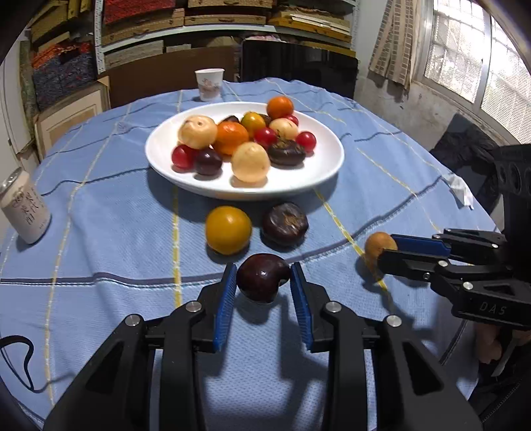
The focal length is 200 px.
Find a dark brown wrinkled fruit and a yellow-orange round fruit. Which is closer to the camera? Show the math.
Dark brown wrinkled fruit: pixel (285, 224), depth ≈ 16.7 cm
Yellow-orange round fruit: pixel (228, 229), depth ≈ 14.7 cm
Depths: 14.7 < 16.7
Closer to the camera: yellow-orange round fruit
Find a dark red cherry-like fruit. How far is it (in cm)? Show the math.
Pixel: (262, 277)
Opposite edges: (246, 297), (276, 255)
Apparent size = √((276 − 246)² + (297 − 255)²) = 52 px
True size ≈ 3.0 cm
Distance = focal length × true size ÷ apparent size = 200 × 3.0 ÷ 52 = 11.5 cm
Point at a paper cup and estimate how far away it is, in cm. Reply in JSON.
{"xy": [209, 84], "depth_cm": 40.9}
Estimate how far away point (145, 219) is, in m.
0.182
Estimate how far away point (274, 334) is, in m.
0.124
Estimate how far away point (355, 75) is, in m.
1.288
